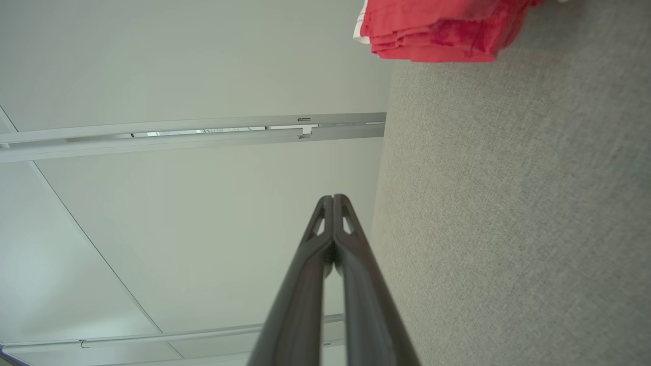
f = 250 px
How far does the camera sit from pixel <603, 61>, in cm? about 9.6 centimeters
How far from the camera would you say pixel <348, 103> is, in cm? about 55.8 centimeters
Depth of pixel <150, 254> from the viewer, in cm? about 67.7 centimeters
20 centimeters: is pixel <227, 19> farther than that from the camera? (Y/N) Y
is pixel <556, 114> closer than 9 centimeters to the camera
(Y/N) N
